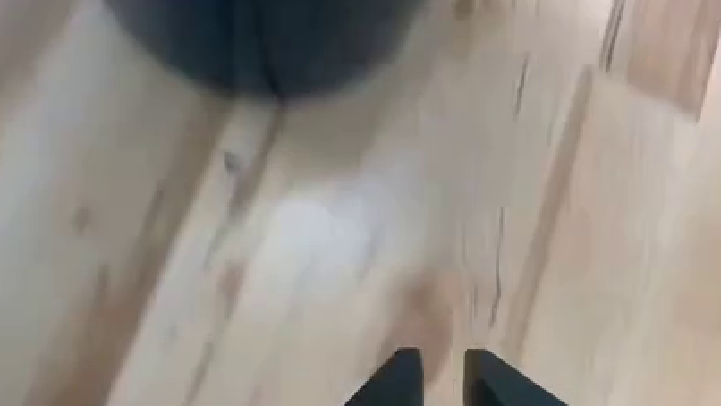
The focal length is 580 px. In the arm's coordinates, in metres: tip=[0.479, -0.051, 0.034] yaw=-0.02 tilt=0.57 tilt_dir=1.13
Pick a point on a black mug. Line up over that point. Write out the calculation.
Black mug: at (271, 22)
Where the gripper would land: (397, 378)
Offset right in the image ~ -0.036 m
Offset up in the image ~ 0.091 m
Image right, in the arm's axes = (cos(yaw), sin(yaw)) = (cos(-0.02), sin(-0.02)) = (1.000, -0.020)
Image up, in the arm's axes = (-sin(yaw), cos(yaw)) = (0.020, 1.000)
Move = offset right * image right + offset up * image up = -0.036 * (1.000, -0.020) + 0.091 * (0.020, 1.000) = (-0.034, 0.092) m
Target = tip + move = (0.479, -0.051) + (-0.034, 0.092) = (0.445, 0.041) m
Distance to move = sqrt((-0.034)**2 + 0.092**2) = 0.098 m
Already lined up (within 0.02 m)? 0.098 >= 0.02, so no
